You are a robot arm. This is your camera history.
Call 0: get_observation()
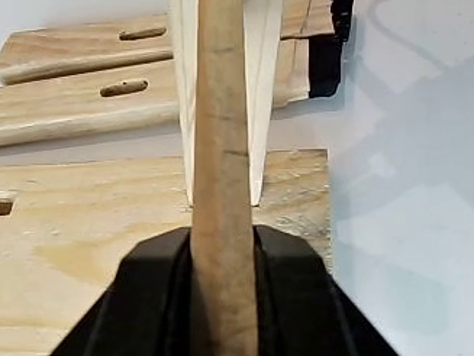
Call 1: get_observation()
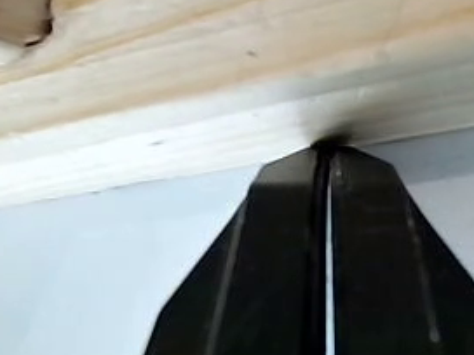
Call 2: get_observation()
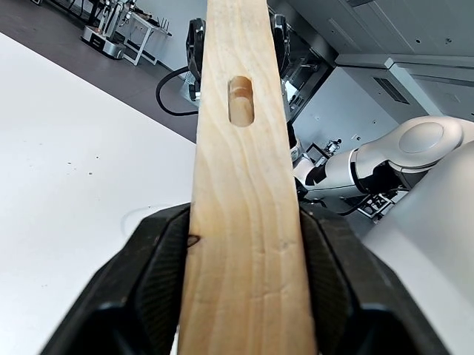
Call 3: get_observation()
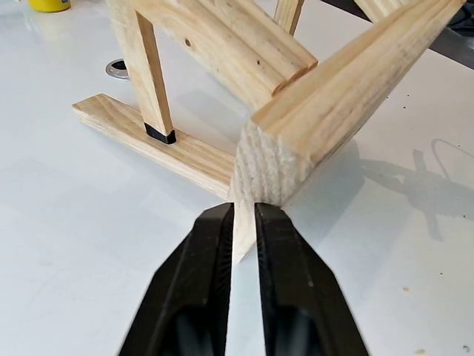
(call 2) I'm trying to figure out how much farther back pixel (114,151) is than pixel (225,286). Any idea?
34 cm
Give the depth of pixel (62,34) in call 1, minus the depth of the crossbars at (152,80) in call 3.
-8 cm
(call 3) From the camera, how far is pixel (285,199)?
10 cm
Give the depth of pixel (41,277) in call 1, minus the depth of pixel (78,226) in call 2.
-13 cm
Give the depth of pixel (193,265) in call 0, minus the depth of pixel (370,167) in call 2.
-21 cm
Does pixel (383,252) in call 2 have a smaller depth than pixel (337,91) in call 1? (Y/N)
N
